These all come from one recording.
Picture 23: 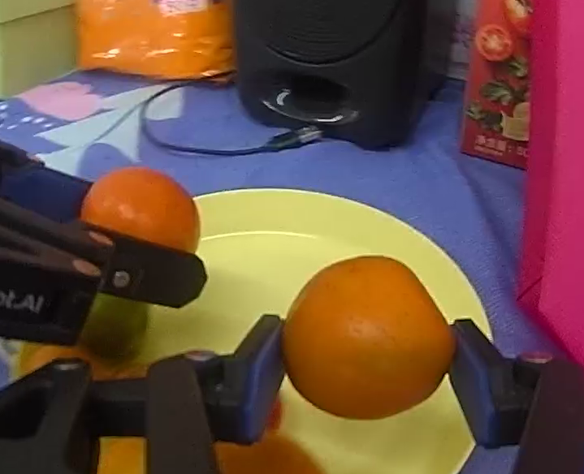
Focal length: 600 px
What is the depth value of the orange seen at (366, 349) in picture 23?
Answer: It's roughly 4.6 in from the lens.
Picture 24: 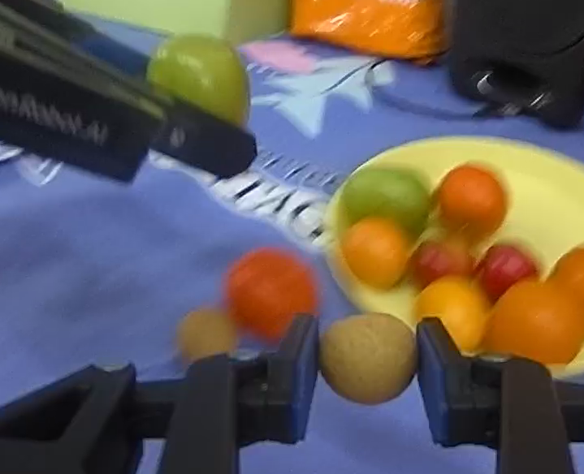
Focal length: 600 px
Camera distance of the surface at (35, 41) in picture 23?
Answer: The surface at (35, 41) in picture 23 sits about 17.2 in away.
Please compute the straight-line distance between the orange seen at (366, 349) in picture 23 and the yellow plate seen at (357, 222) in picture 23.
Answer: Approximately 6.3 in.
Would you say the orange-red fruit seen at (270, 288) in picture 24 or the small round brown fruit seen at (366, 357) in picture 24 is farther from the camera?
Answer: The orange-red fruit is farther.
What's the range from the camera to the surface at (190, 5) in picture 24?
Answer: I'd say 20.6 in.
